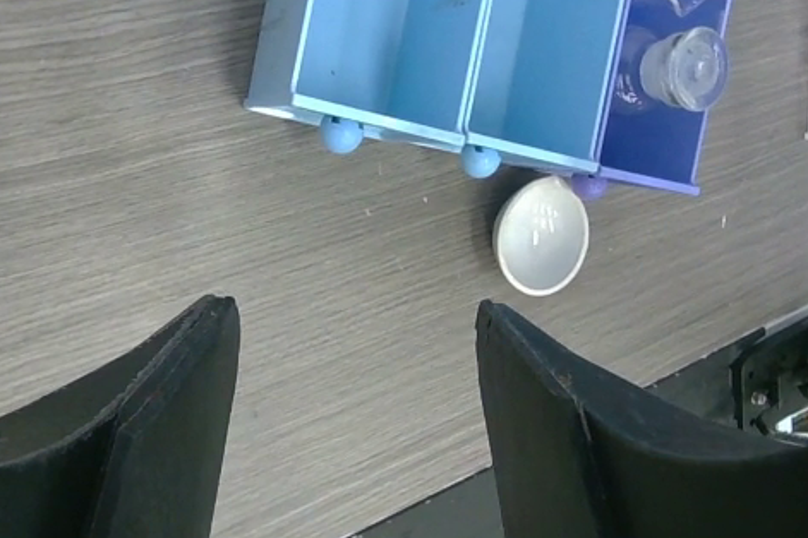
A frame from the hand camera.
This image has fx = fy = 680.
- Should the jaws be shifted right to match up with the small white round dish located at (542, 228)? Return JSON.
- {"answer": true}
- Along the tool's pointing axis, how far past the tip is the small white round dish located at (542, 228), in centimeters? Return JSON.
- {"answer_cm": 16.1}
